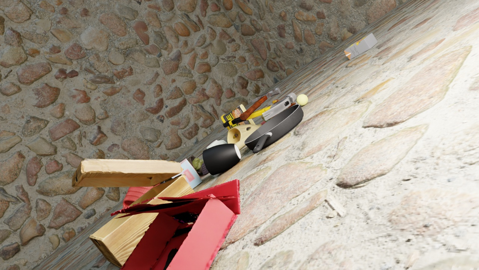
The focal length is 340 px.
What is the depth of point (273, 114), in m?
1.279
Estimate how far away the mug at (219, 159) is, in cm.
106.8
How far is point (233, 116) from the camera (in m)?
1.443
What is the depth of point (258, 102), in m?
1.255
